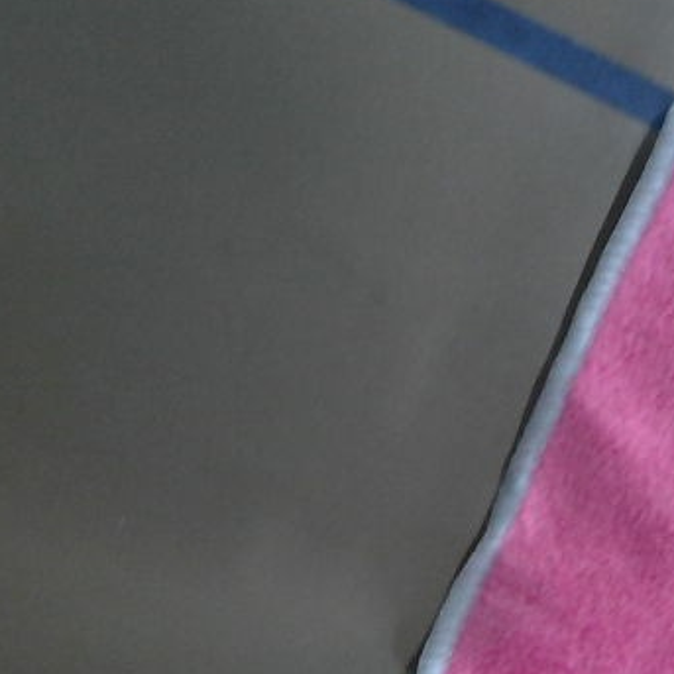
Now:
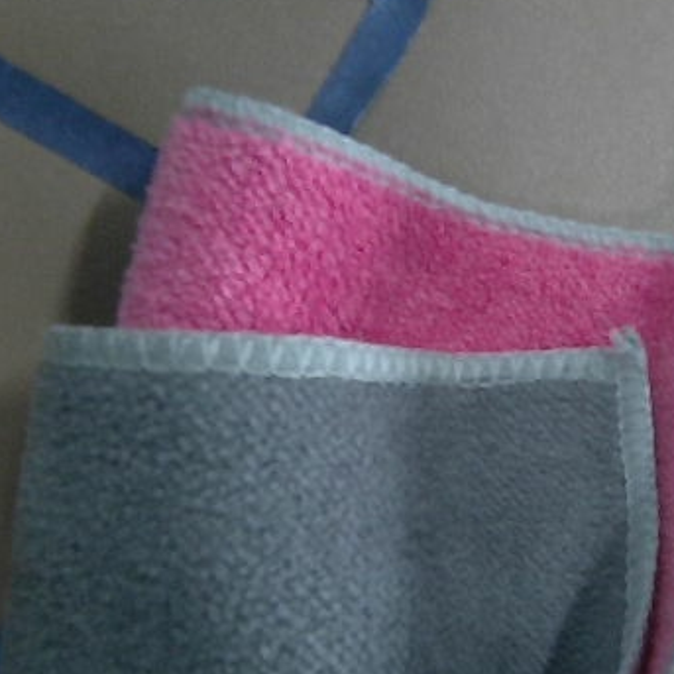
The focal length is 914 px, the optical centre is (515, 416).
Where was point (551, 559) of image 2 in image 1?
out of view
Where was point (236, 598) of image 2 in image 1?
out of view
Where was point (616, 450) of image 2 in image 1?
out of view
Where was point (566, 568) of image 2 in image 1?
out of view
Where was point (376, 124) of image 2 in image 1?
out of view
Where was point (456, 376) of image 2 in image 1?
out of view
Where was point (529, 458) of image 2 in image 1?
out of view
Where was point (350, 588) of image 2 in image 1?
out of view
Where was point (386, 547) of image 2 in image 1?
out of view
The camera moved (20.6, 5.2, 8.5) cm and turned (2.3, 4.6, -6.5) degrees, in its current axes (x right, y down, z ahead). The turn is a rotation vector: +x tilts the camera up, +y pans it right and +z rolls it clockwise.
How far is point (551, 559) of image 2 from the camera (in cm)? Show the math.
Match in image 1: out of view, so can't triangulate
Depth ≈ 16.4 cm
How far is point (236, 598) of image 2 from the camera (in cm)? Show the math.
Match in image 1: out of view, so can't triangulate
Depth ≈ 14.0 cm
